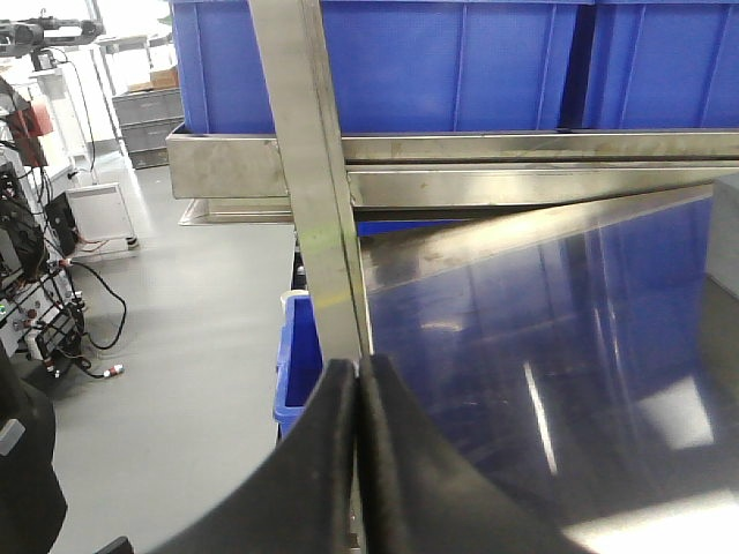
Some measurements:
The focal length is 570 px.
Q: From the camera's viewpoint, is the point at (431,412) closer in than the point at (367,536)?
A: no
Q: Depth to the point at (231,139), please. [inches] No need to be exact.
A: 25 in
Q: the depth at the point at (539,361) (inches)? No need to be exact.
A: 15 in
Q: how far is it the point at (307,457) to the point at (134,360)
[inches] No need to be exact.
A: 81 in
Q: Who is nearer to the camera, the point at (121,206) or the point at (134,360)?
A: the point at (134,360)
